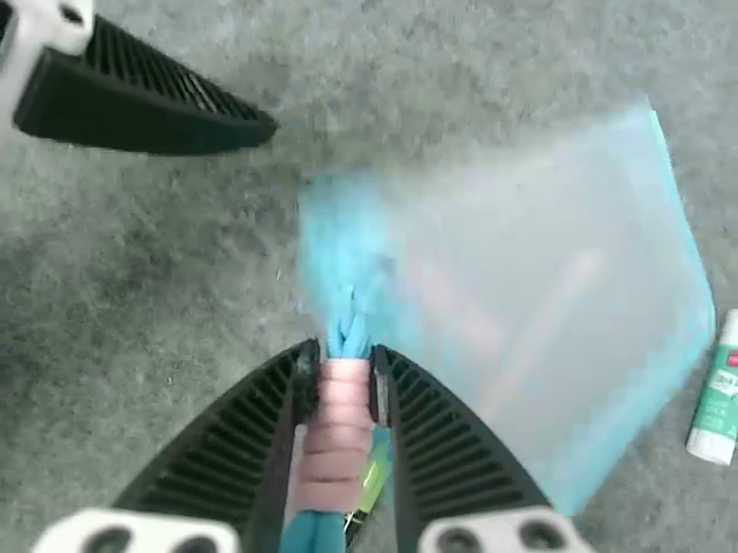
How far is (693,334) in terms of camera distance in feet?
0.930

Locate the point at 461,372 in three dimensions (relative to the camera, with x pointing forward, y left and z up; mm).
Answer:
(254, -40, -47)

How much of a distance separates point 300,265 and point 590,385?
159 millimetres

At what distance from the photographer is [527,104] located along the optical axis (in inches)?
11.27

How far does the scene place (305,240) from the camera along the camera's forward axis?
24.8cm

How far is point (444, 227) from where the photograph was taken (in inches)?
10.37

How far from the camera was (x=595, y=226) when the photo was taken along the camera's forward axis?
0.928ft

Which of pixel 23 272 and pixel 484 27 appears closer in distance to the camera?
pixel 23 272

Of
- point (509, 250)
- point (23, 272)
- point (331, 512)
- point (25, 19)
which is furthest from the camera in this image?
point (509, 250)

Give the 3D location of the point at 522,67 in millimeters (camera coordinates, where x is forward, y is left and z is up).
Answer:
(289, -80, 116)

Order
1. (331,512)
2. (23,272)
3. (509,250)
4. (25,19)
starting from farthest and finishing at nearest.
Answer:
(509,250), (23,272), (331,512), (25,19)

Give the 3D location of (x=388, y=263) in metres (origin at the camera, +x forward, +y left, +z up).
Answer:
(0.255, -0.004, 0.007)

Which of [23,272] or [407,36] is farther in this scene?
[407,36]

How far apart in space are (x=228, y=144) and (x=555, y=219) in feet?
0.624

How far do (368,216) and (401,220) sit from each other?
1.7 centimetres

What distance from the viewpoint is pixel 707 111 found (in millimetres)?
312

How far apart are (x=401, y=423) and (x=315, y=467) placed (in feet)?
0.120

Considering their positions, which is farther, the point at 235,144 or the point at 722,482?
the point at 722,482

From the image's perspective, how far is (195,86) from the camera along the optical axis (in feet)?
0.433

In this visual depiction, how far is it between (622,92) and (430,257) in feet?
0.510

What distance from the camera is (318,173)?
0.254m

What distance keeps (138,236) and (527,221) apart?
0.625 ft

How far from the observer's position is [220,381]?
0.756 feet
